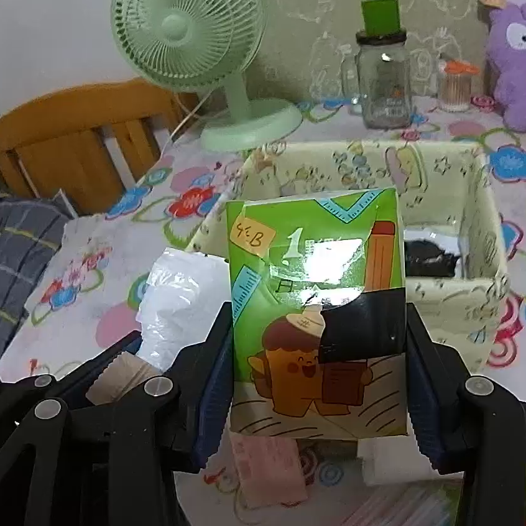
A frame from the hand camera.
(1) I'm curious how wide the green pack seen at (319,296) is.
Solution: 0.046 meters
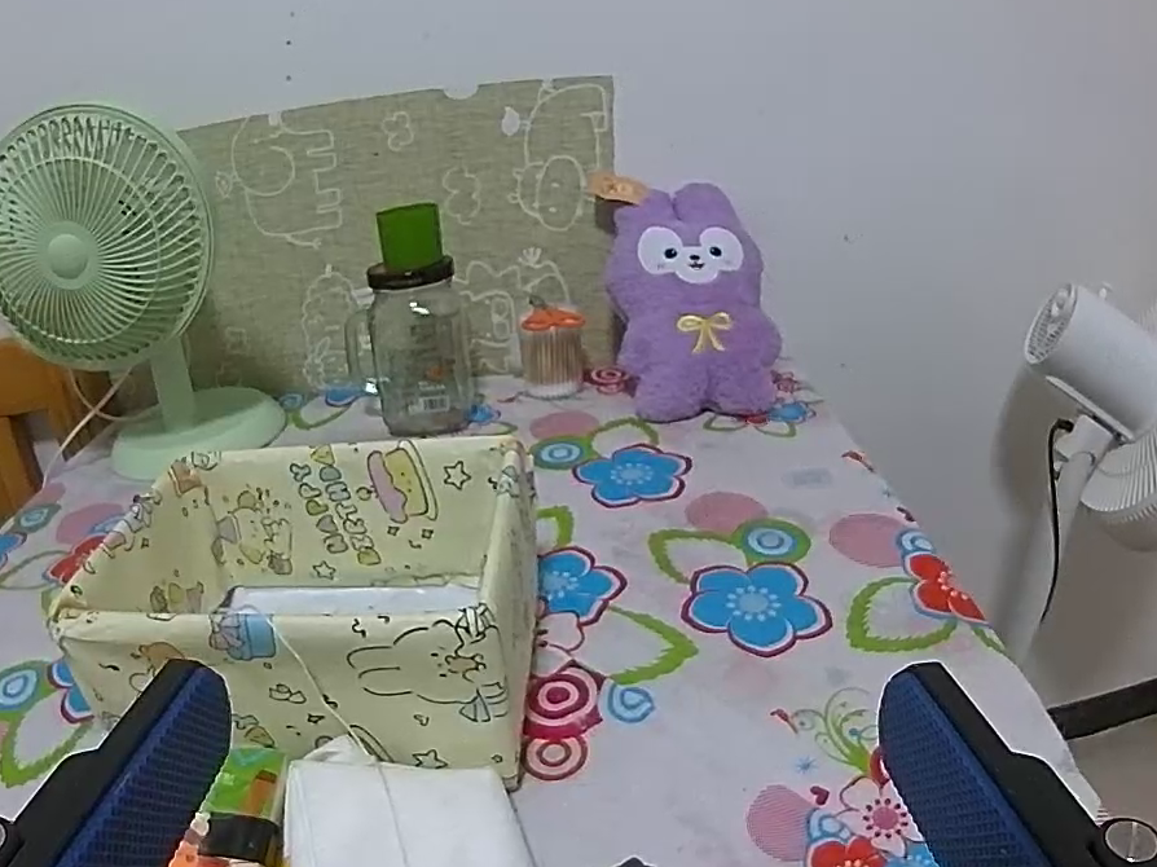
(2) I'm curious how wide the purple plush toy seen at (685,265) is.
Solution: 0.116 meters
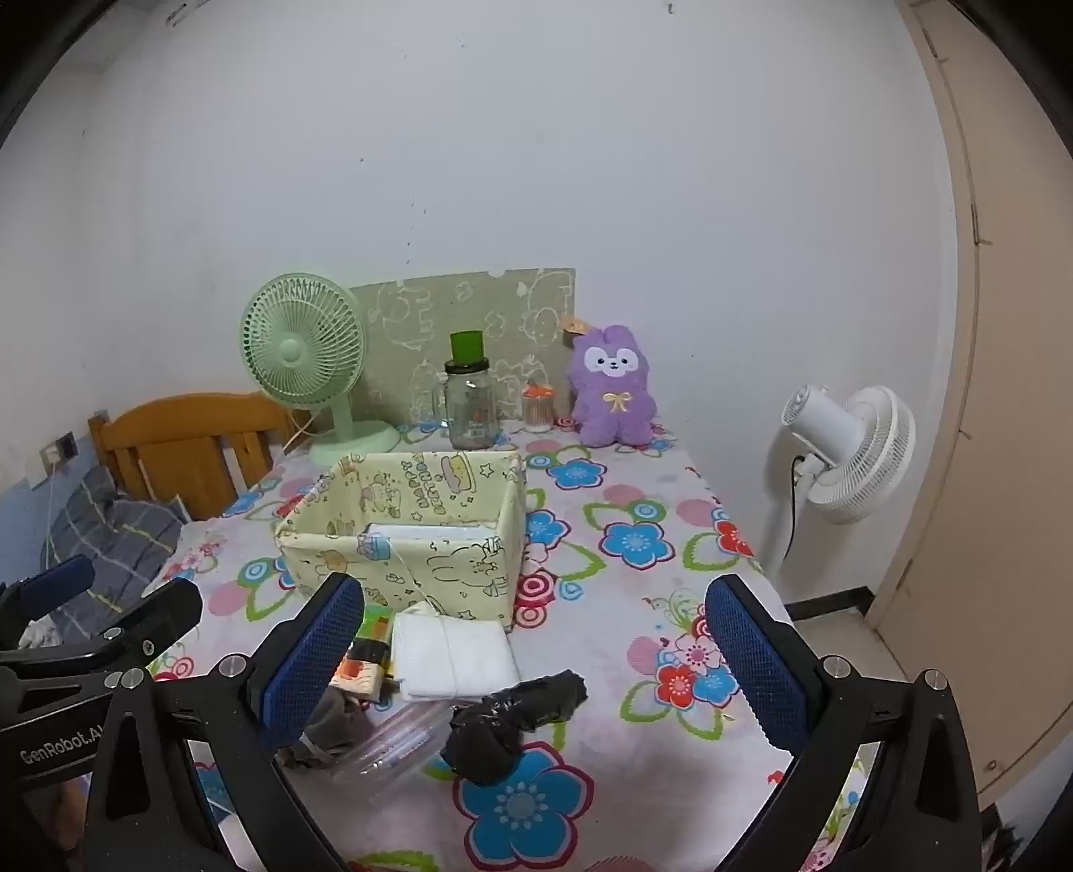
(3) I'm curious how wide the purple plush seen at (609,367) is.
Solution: 0.117 meters
